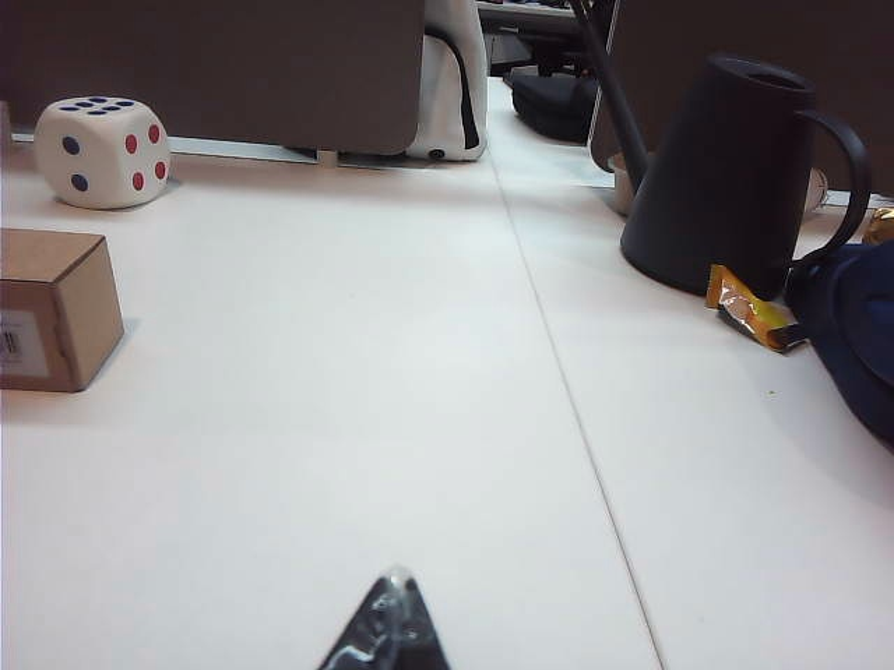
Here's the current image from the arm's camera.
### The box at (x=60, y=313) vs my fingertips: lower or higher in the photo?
The box at (x=60, y=313) is higher in the photo.

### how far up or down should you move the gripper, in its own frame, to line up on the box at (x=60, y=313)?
You'd move 7.9 cm down.

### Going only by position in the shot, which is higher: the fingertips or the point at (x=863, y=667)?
In the shot, the fingertips appear higher than the point at (x=863, y=667).

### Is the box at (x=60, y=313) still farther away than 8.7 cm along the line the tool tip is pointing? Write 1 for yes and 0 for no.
1

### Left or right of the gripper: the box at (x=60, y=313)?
For the box at (x=60, y=313), it's left.

